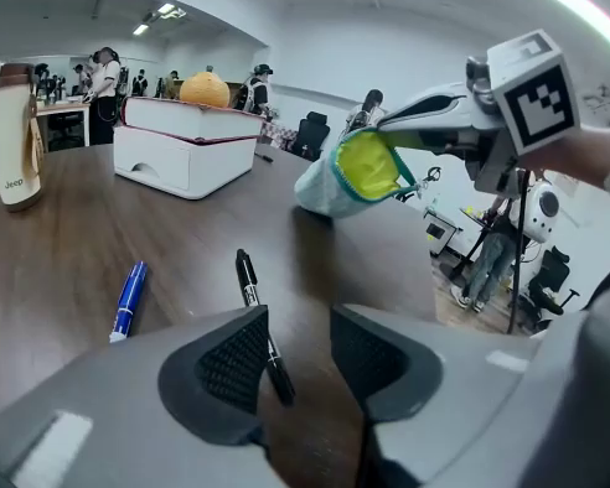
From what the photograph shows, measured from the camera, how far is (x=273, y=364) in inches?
4.61

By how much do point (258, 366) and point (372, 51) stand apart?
342.4 cm

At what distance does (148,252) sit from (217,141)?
19.2 centimetres

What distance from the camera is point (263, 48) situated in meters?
2.283

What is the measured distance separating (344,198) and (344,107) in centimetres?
303.2

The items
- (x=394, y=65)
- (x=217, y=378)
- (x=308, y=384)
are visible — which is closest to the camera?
(x=217, y=378)

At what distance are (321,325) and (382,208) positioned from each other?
44.3cm

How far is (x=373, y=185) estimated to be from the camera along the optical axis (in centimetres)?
21.9

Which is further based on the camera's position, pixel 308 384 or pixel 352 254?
pixel 352 254

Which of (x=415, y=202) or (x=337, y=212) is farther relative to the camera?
(x=415, y=202)

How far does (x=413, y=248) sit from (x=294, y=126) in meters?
3.290

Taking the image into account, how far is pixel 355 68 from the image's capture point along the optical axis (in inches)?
78.21

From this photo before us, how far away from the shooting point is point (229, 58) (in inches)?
101.98

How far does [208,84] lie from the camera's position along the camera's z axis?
233 mm

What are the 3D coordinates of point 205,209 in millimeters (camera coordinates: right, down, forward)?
(-145, -47, 247)

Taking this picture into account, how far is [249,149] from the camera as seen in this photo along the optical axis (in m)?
0.391

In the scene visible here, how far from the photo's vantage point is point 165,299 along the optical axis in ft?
0.426

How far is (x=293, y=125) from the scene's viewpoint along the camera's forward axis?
113.21 inches

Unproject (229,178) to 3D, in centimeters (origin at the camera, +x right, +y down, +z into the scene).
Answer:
(-15.1, -12.8, 34.3)

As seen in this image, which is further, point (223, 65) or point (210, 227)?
point (223, 65)

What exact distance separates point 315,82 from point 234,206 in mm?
3252

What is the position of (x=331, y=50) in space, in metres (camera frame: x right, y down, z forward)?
(0.438, -2.976, 1.957)

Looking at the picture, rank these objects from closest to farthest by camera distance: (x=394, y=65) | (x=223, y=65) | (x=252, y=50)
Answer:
(x=394, y=65) < (x=252, y=50) < (x=223, y=65)
